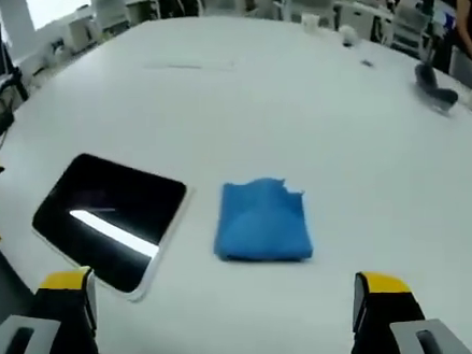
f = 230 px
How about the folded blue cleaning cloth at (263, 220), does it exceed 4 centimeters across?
yep

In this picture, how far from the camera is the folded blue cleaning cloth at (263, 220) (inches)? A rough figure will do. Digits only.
9

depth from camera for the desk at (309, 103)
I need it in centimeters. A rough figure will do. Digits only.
40

